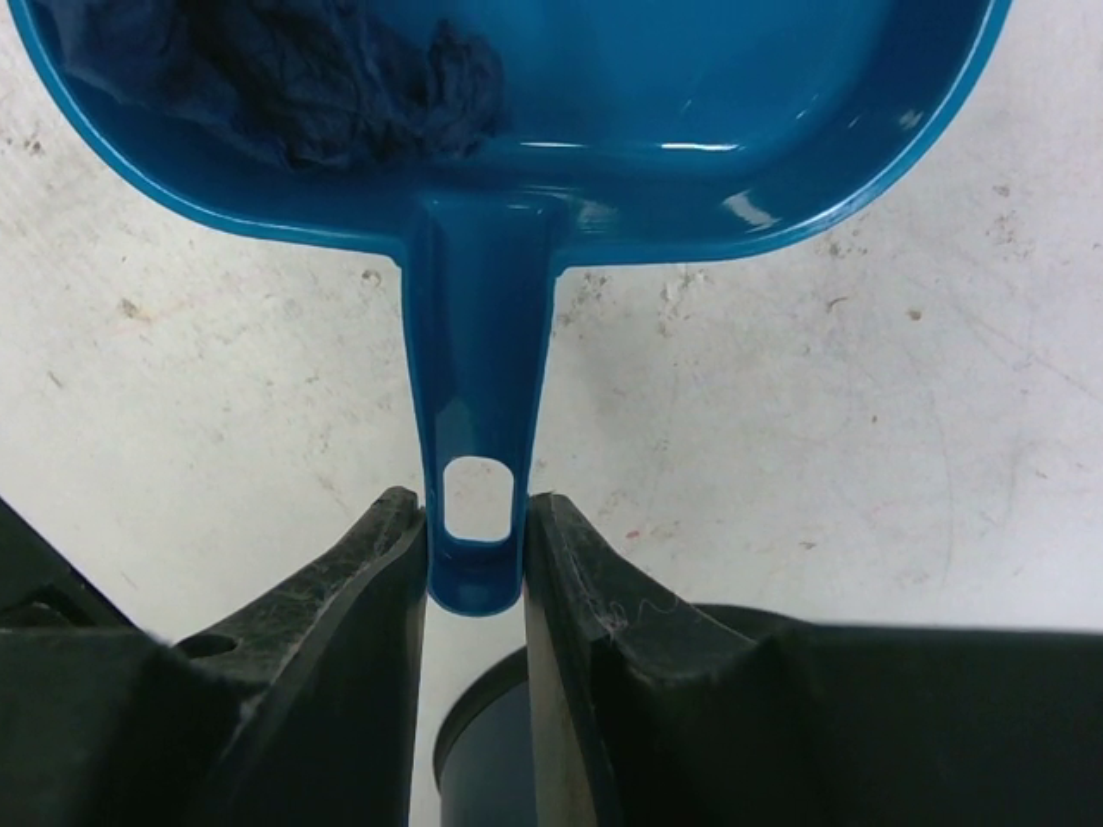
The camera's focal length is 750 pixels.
How wide is the handle, for grasping purposes, in cm?
Answer: approx. 2.0 cm
Tell me the distance between the camera and the blue dustpan. Answer in cm.
Answer: approx. 11.0 cm
